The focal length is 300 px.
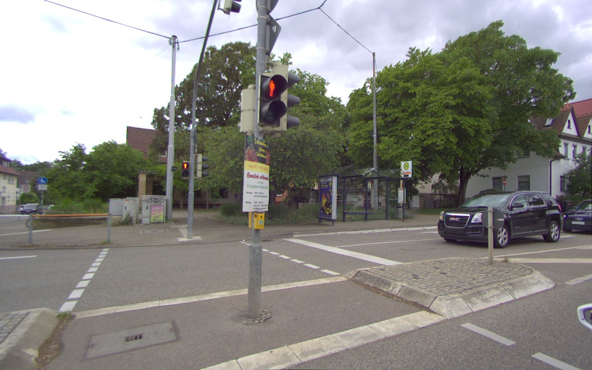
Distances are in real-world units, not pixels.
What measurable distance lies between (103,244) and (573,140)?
4077 cm

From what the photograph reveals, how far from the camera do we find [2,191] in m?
53.4

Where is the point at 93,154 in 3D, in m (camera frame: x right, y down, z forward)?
(-16.47, -2.55, 24.46)

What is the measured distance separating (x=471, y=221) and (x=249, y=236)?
24.0 feet

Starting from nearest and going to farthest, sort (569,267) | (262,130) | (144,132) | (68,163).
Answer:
1. (262,130)
2. (569,267)
3. (68,163)
4. (144,132)

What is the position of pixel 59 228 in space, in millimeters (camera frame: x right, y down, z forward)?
(-10642, 1745, 13523)

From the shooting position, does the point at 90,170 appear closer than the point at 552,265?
No

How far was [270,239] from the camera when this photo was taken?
10.6 meters

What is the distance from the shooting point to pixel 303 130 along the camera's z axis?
13.6 meters

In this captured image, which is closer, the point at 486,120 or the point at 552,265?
the point at 552,265

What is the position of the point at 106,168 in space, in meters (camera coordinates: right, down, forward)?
(-14.57, -1.36, 23.09)

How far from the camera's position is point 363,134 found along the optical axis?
2229 centimetres

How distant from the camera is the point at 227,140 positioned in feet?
46.9

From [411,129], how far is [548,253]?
14.9 metres

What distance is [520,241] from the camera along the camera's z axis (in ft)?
31.1

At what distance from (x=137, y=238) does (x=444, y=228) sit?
10255 millimetres

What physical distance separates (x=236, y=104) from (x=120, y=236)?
9.56 meters

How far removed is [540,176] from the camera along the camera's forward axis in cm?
2883

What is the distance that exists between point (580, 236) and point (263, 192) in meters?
12.4

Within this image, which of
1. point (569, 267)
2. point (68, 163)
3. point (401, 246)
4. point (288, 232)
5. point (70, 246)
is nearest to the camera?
point (569, 267)

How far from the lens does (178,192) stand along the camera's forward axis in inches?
1102

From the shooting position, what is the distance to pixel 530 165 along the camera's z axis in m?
29.6

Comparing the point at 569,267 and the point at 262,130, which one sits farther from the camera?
the point at 569,267
